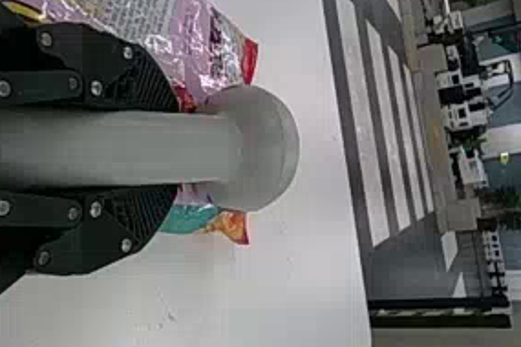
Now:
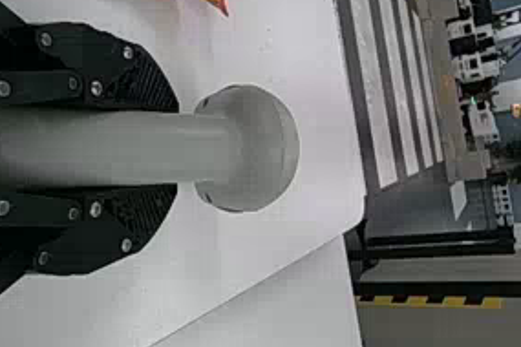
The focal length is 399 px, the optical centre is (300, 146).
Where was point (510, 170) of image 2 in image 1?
[500, 216]
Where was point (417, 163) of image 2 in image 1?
[409, 216]
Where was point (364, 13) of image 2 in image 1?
[358, 71]
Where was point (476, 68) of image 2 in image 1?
[464, 117]
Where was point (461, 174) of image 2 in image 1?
[452, 225]
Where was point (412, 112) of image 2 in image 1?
[403, 164]
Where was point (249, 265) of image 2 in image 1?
out of view
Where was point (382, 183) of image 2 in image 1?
[375, 241]
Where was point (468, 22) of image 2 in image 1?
[456, 73]
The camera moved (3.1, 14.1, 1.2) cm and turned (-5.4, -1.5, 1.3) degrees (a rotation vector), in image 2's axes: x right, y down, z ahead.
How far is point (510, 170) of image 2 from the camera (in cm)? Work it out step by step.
Match in image 1: (500, 216)
Lens distortion: small
With the camera's turn undone = (500, 216) rotated by (5.4, 1.5, -1.3) degrees = (512, 174)
Disparity in y = 174 − 170 = 4 px, too small to triangulate
Depth ≈ 1382.0 cm
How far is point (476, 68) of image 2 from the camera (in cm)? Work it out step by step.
Match in image 1: (464, 117)
Lens distortion: small
With the camera's turn undone = (464, 117) rotated by (5.4, 1.5, -1.3) degrees = (477, 74)
Disparity in y = 74 − 68 = 6 px, too small to triangulate
Depth ≈ 860.6 cm
